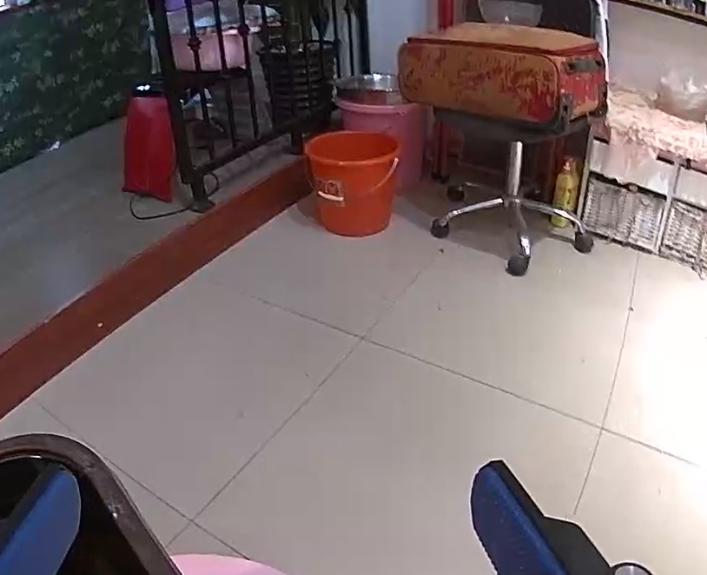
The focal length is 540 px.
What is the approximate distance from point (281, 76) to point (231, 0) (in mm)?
413

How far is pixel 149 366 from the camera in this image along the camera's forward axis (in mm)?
1167

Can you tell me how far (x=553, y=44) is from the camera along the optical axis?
114.4cm

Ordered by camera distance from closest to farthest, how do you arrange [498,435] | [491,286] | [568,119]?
[498,435] < [568,119] < [491,286]

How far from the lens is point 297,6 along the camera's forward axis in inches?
68.46

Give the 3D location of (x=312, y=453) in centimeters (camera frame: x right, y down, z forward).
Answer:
(-7.3, 30.9, 96.4)

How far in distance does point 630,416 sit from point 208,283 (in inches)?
43.83

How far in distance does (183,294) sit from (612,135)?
4.282 feet

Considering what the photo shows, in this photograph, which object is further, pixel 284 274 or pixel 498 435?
pixel 284 274

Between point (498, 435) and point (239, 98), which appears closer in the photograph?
point (498, 435)

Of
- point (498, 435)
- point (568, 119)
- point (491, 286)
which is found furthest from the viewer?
point (491, 286)

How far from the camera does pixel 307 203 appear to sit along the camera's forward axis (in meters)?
1.807

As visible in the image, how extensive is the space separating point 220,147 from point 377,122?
0.512m

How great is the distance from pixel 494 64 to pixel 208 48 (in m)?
0.780

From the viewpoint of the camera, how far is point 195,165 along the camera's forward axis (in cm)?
148.8

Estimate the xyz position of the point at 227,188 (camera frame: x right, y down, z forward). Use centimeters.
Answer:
(-38.5, -31.2, 160.9)

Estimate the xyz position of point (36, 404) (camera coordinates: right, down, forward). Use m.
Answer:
(-0.731, 0.265, 1.063)

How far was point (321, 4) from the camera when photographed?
1.928m

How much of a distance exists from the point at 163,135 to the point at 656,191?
149.0 cm

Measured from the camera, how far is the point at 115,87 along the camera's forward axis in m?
2.411

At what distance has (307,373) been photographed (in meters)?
1.147

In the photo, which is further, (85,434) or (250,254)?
(250,254)

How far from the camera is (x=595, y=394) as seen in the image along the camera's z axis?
106.2 cm
